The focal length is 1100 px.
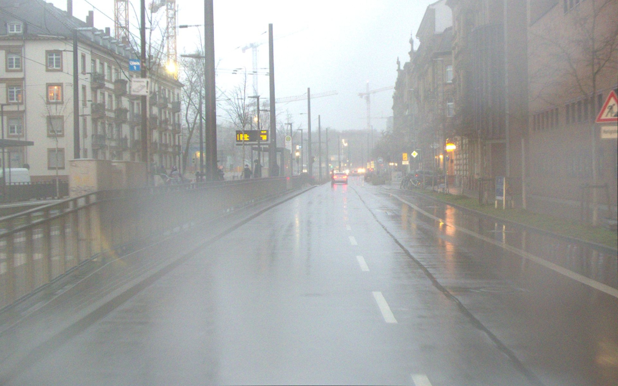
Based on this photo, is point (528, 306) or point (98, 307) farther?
point (528, 306)

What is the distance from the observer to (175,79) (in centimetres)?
1980

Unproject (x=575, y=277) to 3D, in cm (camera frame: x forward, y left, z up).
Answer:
(2610, -636, -208)

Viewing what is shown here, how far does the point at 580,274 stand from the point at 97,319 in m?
17.2

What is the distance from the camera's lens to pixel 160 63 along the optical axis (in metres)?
19.7

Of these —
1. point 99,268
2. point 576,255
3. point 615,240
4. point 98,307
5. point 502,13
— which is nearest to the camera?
point 98,307

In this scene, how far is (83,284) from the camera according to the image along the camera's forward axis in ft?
42.8

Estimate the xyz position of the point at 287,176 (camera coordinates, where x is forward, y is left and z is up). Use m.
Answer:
(61.36, 1.10, 0.72)

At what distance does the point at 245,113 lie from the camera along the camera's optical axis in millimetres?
47550

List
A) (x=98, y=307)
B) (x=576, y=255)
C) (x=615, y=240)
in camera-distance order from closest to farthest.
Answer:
(x=98, y=307) → (x=615, y=240) → (x=576, y=255)

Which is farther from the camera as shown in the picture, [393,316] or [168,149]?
[168,149]

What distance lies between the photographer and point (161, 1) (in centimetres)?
1959

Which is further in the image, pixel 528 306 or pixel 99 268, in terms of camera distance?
pixel 528 306

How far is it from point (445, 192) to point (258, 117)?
31127mm

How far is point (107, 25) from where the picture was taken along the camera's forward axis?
19.5 m

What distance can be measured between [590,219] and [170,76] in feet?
37.6

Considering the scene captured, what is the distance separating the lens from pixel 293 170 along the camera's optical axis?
66789 mm

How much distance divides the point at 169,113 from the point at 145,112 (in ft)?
1.39

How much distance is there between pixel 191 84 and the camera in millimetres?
19739

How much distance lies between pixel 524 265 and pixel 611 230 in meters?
2.33

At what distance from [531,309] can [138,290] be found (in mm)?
14722

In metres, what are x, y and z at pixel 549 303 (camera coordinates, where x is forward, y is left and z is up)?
(26.14, -5.76, -2.69)

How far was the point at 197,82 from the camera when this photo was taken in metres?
19.8
